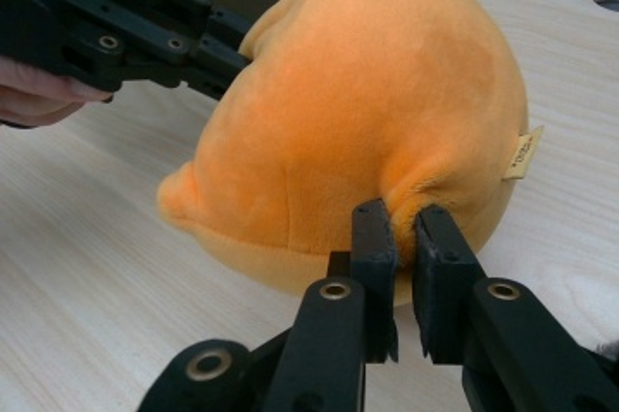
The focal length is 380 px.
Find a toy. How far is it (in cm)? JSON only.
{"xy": [371, 111], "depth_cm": 9.6}
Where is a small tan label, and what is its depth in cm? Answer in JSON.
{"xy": [516, 171], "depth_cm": 10.9}
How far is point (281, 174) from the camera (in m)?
0.12
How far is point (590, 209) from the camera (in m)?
0.20
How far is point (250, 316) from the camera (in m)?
0.19
